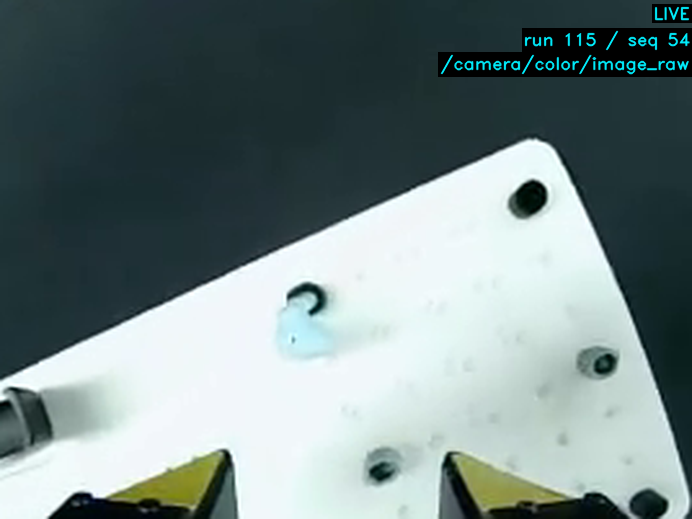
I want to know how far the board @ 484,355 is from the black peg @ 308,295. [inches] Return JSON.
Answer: {"estimate_in": 2.4}
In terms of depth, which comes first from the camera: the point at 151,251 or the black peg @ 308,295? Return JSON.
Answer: {"estimate": "black peg @ 308,295"}
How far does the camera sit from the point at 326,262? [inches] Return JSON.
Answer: {"estimate_in": 7.2}
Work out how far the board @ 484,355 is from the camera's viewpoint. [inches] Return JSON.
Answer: {"estimate_in": 6.9}
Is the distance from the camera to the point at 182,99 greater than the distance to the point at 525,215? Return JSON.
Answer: {"estimate": true}
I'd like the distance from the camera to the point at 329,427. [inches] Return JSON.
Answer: {"estimate_in": 7.0}
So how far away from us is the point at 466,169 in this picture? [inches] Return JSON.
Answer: {"estimate_in": 7.2}
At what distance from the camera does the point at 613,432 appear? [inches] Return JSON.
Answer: {"estimate_in": 6.7}
